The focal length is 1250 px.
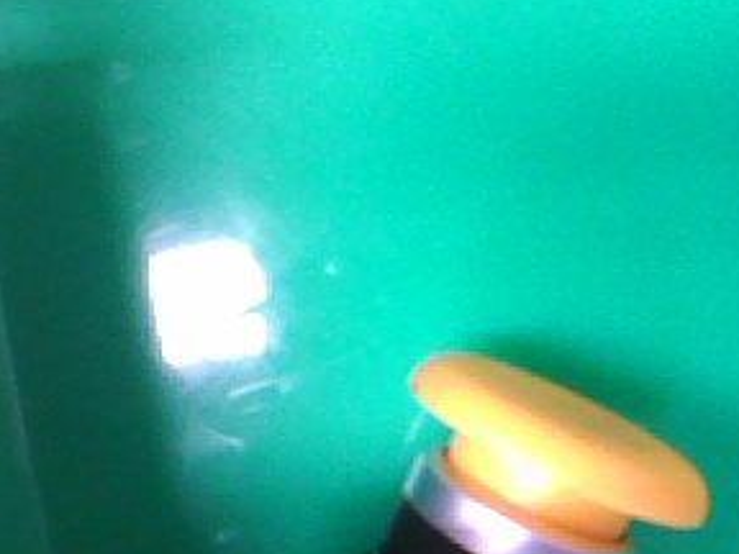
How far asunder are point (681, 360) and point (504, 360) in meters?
0.021

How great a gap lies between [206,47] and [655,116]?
2.07 inches

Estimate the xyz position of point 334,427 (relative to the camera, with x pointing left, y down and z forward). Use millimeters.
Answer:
(4, 18, 149)

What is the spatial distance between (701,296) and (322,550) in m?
0.054

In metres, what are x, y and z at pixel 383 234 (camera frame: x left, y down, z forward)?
(-0.002, -0.005, 0.149)

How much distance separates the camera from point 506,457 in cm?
12.7

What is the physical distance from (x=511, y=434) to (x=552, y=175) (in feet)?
0.119

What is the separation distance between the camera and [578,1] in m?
0.148

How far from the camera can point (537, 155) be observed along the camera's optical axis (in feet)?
0.485

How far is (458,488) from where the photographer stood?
0.126m

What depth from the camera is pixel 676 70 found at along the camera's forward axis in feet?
0.483

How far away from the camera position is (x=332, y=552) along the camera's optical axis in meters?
0.148

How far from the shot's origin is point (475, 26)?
148mm

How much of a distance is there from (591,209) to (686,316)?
0.056 ft

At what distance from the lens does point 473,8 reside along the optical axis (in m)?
0.148

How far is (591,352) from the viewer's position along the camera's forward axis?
5.81 inches

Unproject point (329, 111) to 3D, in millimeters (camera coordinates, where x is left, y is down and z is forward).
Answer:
(4, -19, 149)
